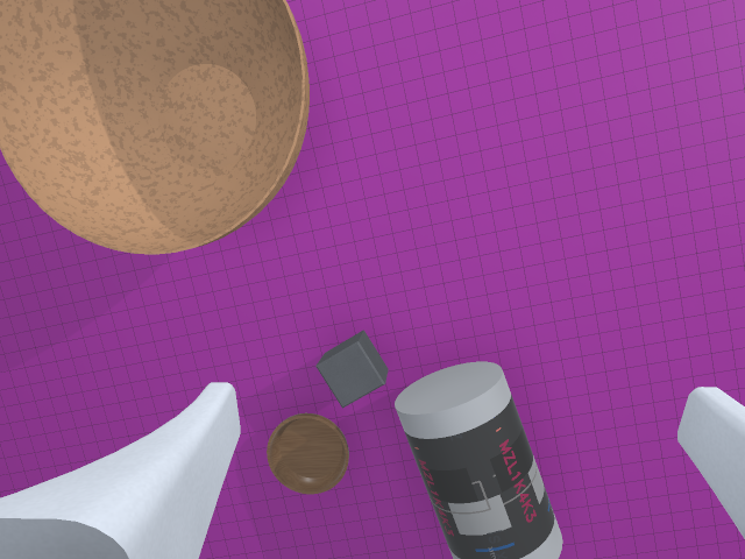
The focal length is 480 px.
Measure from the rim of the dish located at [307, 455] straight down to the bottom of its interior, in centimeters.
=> 1.0
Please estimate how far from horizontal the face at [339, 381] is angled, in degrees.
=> 0
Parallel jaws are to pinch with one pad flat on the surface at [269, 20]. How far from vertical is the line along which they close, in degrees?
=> 57
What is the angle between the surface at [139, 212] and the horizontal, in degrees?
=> 55
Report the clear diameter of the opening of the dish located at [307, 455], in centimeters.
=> 5.3
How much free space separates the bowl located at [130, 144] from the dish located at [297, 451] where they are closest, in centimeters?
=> 13.4
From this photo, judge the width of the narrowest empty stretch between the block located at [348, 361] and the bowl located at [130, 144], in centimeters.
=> 9.7
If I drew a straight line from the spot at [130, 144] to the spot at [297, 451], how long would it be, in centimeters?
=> 23.6
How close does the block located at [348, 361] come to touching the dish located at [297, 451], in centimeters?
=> 2.1
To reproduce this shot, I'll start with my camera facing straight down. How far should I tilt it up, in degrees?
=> 9
